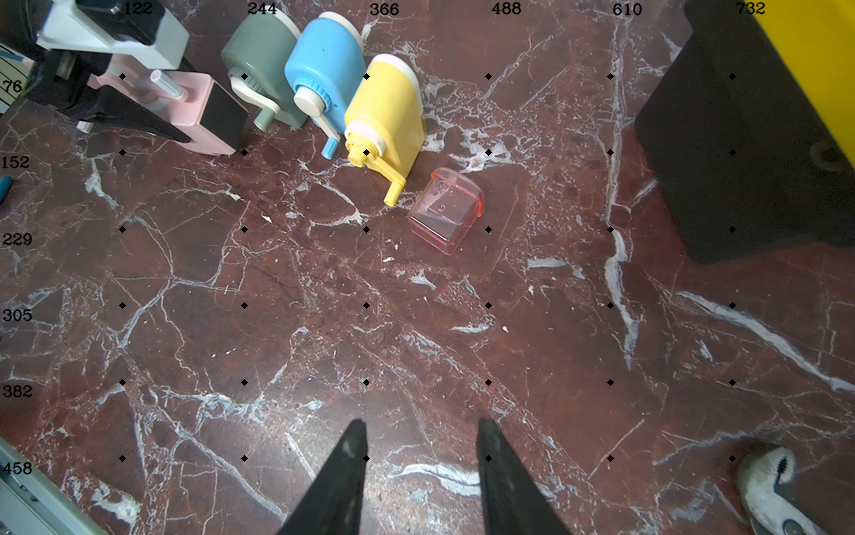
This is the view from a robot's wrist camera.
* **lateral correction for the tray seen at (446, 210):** Right.
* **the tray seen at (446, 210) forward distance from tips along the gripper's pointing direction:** 197 millimetres.
